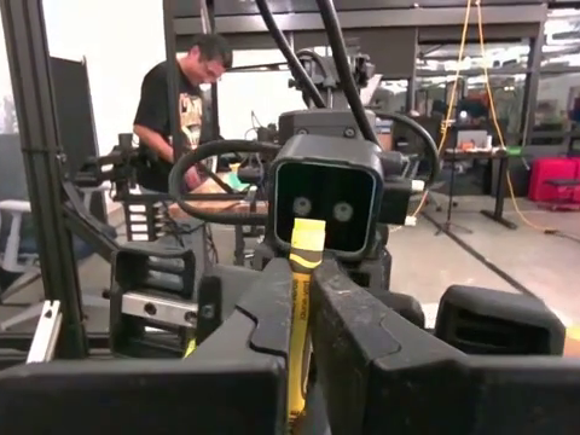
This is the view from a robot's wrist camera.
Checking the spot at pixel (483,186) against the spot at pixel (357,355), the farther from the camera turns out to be the spot at pixel (483,186).
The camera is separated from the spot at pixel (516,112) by 4.44 m.
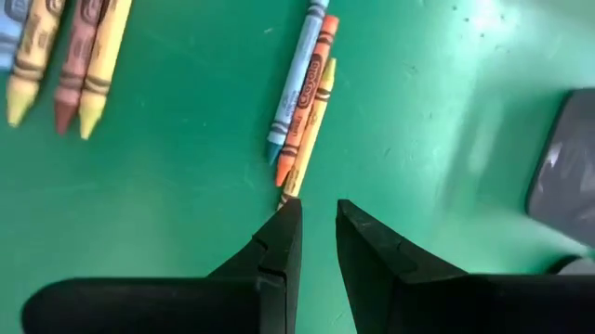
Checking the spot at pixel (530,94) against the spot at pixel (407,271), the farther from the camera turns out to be the spot at pixel (530,94).
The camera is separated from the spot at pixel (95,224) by 0.14 m.
